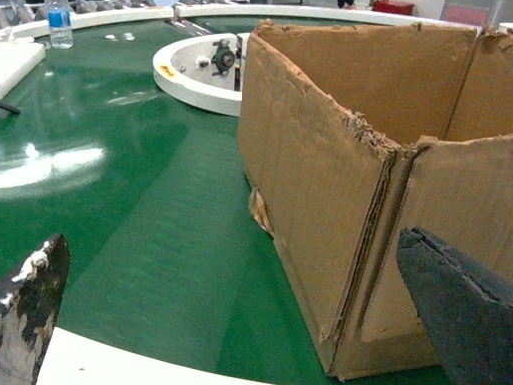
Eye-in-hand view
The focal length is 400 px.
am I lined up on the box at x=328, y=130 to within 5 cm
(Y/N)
N
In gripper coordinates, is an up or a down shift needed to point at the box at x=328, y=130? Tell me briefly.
It's down in the gripper's frame.
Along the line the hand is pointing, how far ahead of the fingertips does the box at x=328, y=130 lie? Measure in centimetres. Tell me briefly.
Looks like 17.0 cm.
